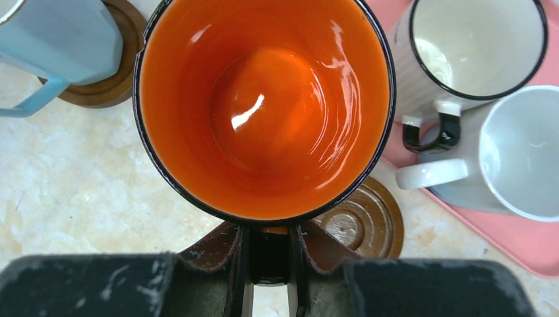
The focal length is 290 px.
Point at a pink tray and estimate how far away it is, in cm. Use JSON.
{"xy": [525, 238], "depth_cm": 26.4}
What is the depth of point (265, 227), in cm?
10.3
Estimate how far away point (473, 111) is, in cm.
19.2
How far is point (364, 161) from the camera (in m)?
0.10
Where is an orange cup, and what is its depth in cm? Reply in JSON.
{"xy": [264, 90], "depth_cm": 14.1}
